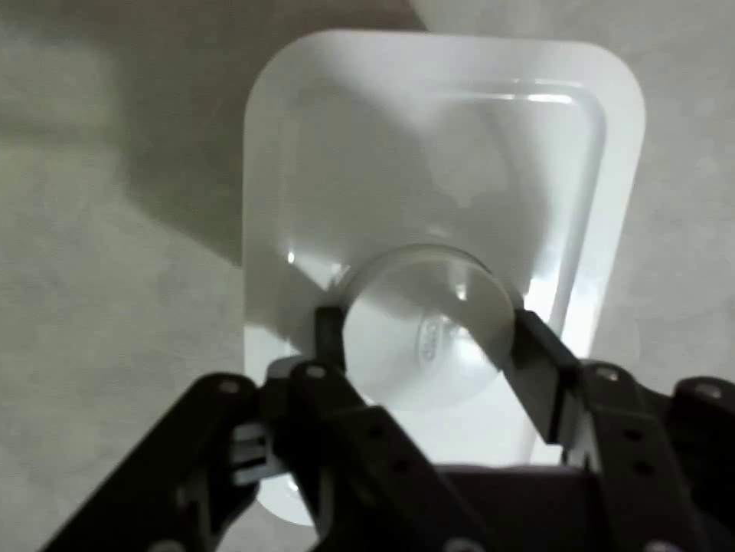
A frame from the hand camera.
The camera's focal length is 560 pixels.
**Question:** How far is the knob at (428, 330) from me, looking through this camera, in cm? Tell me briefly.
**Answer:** The knob at (428, 330) is at a depth of 16.3 cm.

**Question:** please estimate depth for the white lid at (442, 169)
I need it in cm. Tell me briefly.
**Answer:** Measured from the camera, the white lid at (442, 169) is 16.1 cm away.

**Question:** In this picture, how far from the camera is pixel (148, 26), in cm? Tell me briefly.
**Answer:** In camera coordinates, pixel (148, 26) has a depth of 27.7 cm.

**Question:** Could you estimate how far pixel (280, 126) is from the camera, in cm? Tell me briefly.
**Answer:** The distance between the lens and pixel (280, 126) is 15.3 cm.

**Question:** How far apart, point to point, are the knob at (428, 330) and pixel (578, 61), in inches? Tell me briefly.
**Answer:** The knob at (428, 330) and pixel (578, 61) are 3.3 in apart.

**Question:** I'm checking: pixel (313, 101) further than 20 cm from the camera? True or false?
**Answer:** False.

